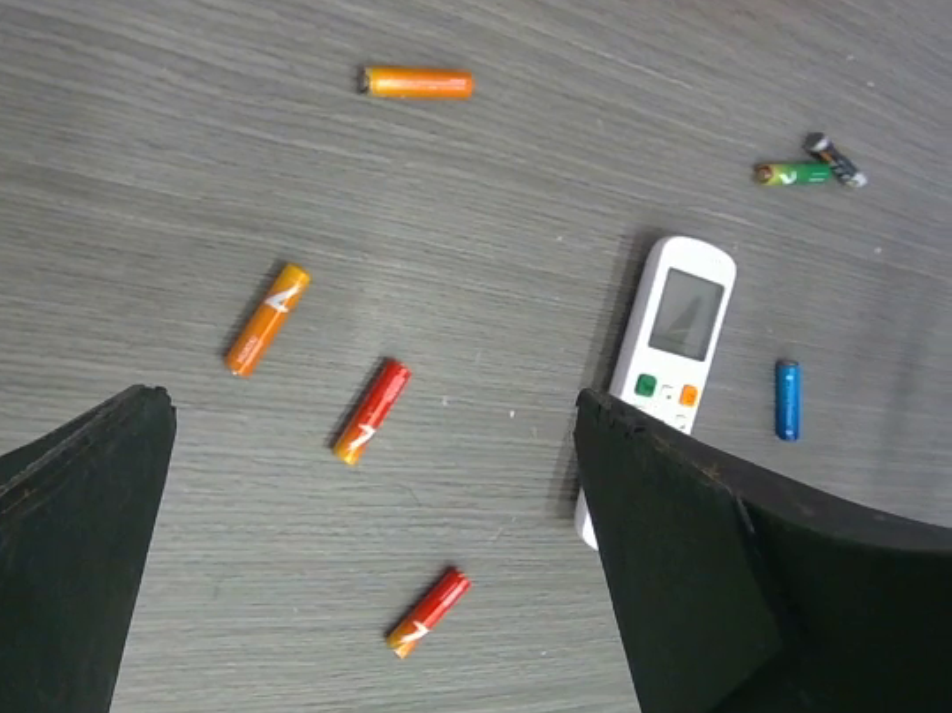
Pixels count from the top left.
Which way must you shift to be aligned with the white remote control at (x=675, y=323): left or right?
Right.
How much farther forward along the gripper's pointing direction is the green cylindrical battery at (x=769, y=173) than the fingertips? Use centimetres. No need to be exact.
About 18 cm.
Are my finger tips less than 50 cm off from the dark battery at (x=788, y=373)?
Yes.
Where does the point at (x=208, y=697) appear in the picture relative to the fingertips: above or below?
Below.
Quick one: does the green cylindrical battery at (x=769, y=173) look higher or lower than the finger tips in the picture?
Higher.
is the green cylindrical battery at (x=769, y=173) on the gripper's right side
Yes.
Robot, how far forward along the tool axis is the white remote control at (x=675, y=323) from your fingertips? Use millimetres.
About 112 mm.
